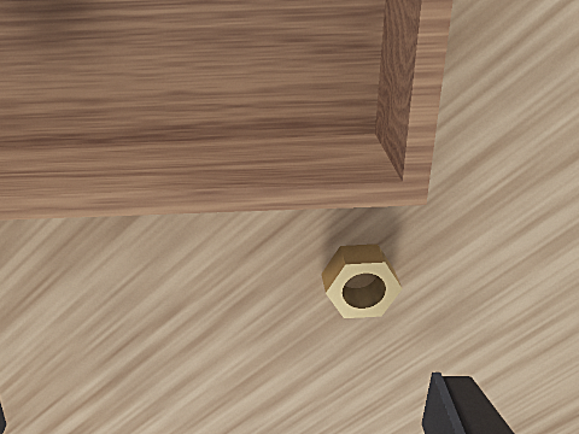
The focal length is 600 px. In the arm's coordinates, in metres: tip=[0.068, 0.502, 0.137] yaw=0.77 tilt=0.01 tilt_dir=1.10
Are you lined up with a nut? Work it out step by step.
Nut: at (368, 294)
Spot straight below the gripper: (222, 169)
Gap right in the image ≈ 0.057 m
Gap up in the image ≈ -0.053 m
Image right, in the arm's axes = (cos(yaw), sin(yaw)) = (cos(0.77), sin(0.77)) = (0.718, 0.696)
Image up, in the arm's axes = (-sin(yaw), cos(yaw)) = (-0.696, 0.718)
Move = gap right × image right + gap up × image up = 0.057 × (0.718, 0.696) + (-0.053) × (-0.696, 0.718) = (0.078, 0.002) m
Target = tip + move = (0.068, 0.502) + (0.078, 0.002) = (0.146, 0.504) m
Length of the move = √(0.078² + 0.002²) = 0.078 m
Lined up (within 0.02 m)? 0.078 ≥ 0.02, so no
